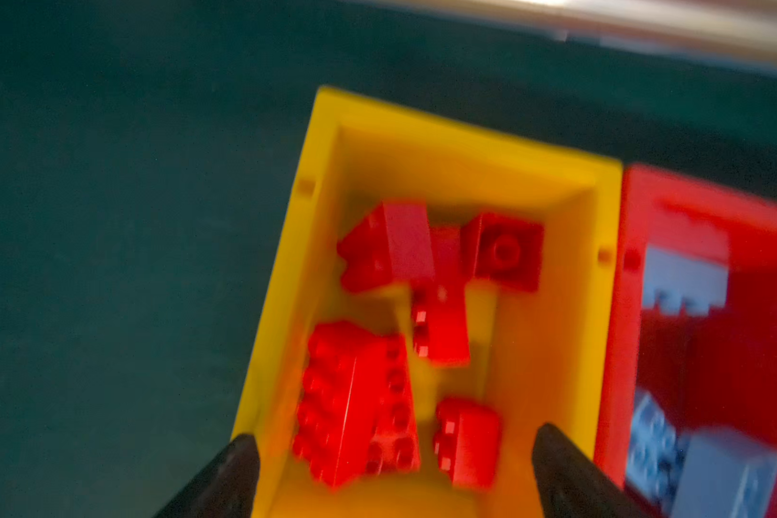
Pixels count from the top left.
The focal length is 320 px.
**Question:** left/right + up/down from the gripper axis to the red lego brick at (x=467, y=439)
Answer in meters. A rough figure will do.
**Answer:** right 0.04 and down 0.06

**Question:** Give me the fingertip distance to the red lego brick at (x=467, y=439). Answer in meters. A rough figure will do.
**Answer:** 0.08

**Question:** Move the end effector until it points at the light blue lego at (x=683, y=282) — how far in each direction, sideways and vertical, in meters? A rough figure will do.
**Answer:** right 0.15 and up 0.00

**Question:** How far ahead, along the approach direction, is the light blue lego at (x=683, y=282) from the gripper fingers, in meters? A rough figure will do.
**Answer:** 0.08

